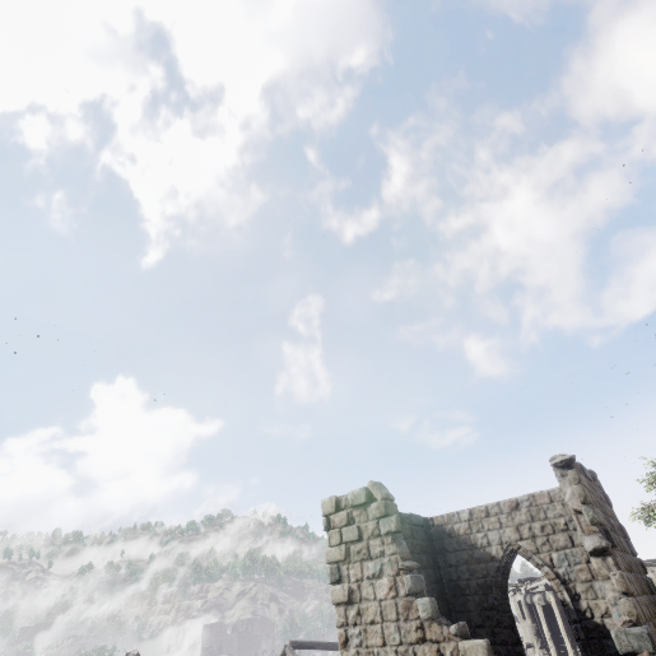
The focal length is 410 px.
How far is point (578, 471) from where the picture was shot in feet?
33.4

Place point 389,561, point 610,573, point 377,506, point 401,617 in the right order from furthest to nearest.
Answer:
point 377,506
point 389,561
point 401,617
point 610,573

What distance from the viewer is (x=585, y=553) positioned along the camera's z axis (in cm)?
1194

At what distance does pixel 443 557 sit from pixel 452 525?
1.08 metres

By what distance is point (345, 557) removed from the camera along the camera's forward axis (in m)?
10.2

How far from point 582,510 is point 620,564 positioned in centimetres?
116

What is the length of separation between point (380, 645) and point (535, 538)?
6476 millimetres

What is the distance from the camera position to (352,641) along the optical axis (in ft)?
30.6

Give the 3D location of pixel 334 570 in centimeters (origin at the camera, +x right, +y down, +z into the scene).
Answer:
(12, 618, 1026)

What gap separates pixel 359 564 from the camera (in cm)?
997

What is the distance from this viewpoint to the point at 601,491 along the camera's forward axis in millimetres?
12035

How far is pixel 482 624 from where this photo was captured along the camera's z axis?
12666 mm

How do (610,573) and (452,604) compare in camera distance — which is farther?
(452,604)

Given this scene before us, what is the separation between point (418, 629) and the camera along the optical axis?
863 centimetres

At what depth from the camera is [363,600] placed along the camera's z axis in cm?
956

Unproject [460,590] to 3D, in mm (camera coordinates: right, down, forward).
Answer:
(4236, 8607, 13399)

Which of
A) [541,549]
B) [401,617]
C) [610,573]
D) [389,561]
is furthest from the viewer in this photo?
[541,549]

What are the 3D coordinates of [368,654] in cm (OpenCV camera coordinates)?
(86, 726, 901)

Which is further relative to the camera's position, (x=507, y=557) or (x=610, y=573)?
(x=507, y=557)

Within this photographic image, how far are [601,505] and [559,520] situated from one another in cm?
230

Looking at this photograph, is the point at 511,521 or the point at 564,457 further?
the point at 511,521

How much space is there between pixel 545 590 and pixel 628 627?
698 inches

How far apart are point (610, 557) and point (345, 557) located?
5.65m
